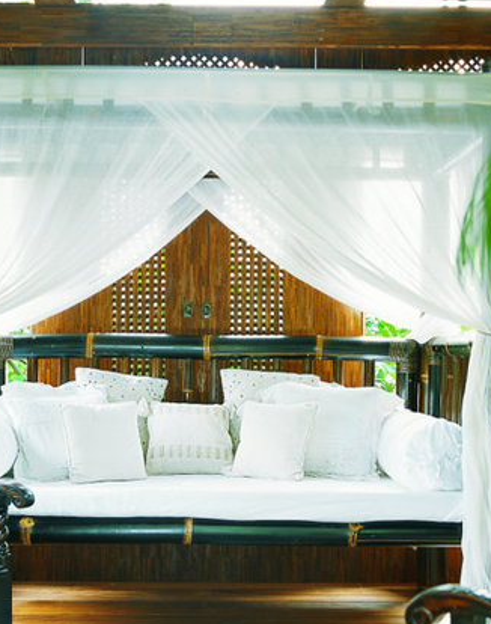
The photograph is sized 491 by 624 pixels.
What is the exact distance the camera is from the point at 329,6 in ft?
15.2

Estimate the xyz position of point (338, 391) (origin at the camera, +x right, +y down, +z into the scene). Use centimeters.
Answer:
(45, 39, 543)

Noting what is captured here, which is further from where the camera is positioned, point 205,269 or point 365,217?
point 205,269

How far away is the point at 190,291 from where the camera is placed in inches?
230

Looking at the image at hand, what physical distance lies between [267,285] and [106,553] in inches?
63.9

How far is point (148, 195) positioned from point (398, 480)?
5.54 ft

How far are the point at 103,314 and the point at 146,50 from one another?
4.92 ft

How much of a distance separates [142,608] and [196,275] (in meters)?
1.76

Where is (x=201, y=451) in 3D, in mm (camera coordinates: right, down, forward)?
(-214, 671, 5305)

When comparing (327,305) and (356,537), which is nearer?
(356,537)

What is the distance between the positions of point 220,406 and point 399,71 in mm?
1895

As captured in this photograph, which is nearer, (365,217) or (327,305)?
(365,217)

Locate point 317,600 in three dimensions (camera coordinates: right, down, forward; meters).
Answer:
(0.34, 1.37, 5.26)

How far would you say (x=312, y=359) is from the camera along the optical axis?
18.9ft

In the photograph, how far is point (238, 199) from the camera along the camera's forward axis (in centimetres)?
550

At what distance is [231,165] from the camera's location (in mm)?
4453

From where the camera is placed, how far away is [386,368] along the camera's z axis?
857 cm

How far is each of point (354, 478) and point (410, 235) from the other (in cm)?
131

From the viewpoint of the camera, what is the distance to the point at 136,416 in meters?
5.27

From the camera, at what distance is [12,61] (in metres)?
4.99

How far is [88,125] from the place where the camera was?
447 cm
